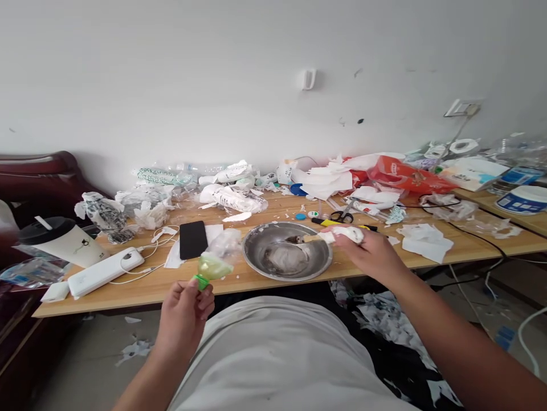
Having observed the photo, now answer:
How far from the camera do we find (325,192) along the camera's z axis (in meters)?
0.687

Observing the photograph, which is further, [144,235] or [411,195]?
[411,195]

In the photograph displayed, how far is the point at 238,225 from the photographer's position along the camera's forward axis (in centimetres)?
55.2

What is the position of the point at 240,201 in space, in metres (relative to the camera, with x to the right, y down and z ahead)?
(-0.081, -0.013, 0.426)

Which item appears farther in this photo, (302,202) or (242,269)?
(302,202)

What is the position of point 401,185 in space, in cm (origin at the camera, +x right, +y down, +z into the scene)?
(37.2, -8.0, 60.8)

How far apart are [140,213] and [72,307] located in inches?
11.81

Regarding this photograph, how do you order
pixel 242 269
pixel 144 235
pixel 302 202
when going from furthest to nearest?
pixel 302 202 > pixel 144 235 > pixel 242 269

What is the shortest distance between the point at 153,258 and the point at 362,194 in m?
0.679

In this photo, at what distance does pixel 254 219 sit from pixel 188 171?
1.185 ft

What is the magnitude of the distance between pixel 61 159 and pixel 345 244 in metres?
0.864

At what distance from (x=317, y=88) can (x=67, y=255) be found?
0.925 meters

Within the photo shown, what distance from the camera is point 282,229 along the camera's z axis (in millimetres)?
490

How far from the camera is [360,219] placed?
1.947 ft

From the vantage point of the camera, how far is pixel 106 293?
0.349m

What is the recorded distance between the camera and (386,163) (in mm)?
660

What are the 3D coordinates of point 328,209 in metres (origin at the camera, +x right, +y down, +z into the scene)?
(0.179, 0.018, 0.650)

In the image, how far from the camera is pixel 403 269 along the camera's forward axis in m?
0.283

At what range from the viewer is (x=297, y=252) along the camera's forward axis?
0.469 metres

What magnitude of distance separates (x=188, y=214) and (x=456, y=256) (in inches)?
28.89

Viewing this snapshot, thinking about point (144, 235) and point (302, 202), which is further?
point (302, 202)

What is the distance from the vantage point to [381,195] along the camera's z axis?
25.55 inches

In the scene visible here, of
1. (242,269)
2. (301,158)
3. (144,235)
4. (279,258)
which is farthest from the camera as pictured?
(301,158)
